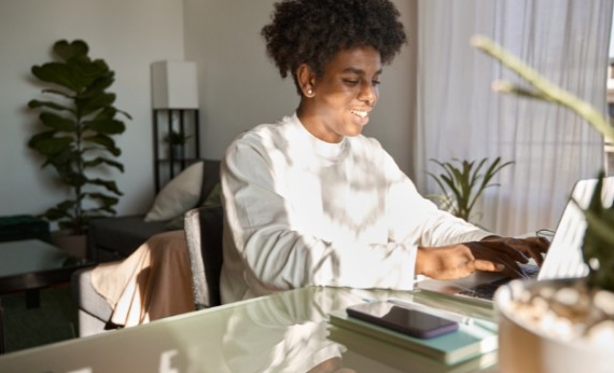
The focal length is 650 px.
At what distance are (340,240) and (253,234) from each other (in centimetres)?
37

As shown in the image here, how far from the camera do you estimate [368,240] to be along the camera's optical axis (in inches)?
65.2

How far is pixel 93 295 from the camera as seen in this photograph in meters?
2.81

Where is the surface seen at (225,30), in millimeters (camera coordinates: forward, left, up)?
(5363, 668, 1282)

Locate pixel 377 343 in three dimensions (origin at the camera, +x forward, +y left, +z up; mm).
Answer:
(829, -91, -201)

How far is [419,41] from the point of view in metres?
3.60

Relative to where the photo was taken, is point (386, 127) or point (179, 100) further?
point (179, 100)

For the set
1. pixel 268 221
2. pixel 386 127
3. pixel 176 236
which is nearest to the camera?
pixel 268 221

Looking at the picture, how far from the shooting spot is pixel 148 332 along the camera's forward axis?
2.93 ft

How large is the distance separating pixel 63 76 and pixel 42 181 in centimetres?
89

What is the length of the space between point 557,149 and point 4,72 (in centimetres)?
415

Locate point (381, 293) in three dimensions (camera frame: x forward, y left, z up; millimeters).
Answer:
(1131, -131, -188)

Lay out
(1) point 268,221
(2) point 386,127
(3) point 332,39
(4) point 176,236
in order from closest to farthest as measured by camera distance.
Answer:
(1) point 268,221, (3) point 332,39, (4) point 176,236, (2) point 386,127

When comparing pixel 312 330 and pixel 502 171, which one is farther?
pixel 502 171

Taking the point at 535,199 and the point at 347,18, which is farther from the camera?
the point at 535,199

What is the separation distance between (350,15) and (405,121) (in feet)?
7.30

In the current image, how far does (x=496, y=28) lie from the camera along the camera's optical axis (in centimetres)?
321

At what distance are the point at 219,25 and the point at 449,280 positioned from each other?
4.60 metres

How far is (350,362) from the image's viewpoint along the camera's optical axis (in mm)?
757

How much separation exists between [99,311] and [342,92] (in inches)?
66.3

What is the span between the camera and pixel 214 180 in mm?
4569

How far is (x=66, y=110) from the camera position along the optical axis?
5.21 meters

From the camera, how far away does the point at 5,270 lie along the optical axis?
2951 mm
